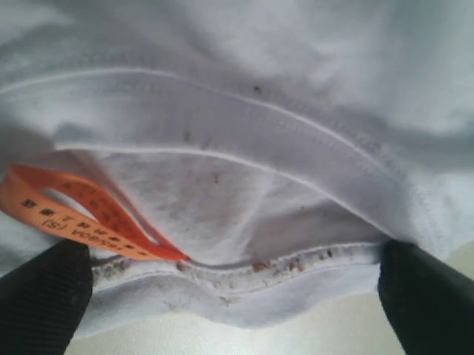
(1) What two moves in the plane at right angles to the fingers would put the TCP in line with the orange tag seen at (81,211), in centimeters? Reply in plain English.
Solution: Depth aside, aligning with the orange tag seen at (81,211) needs a move of 4.0 cm left and 2.7 cm up.
